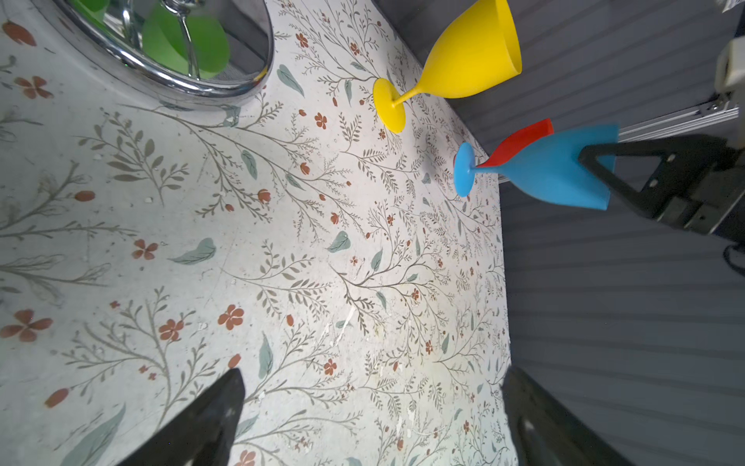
distance, fingertips to the yellow plastic goblet (mm) ... 306
